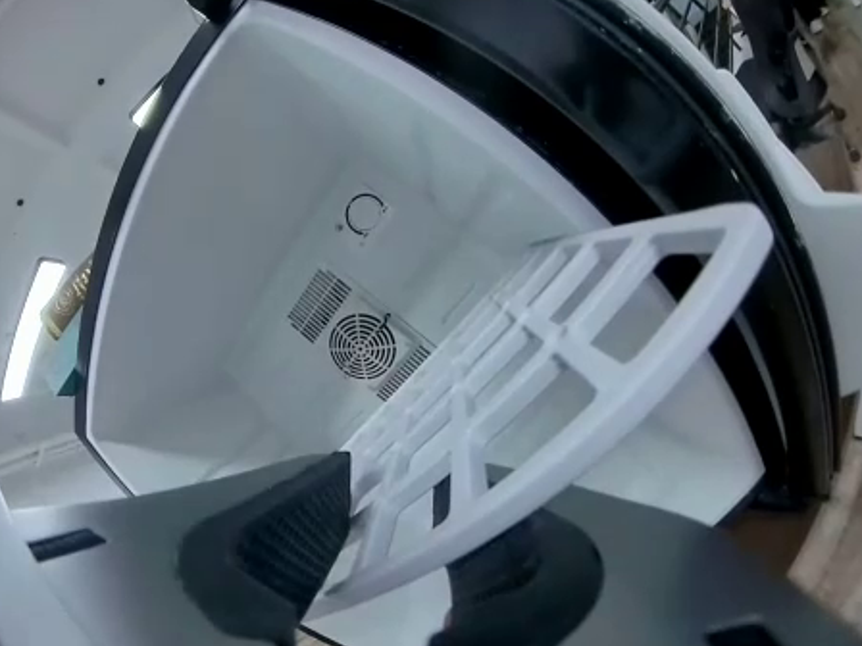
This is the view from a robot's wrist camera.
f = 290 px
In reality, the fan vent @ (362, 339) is 7.9 cm wide.
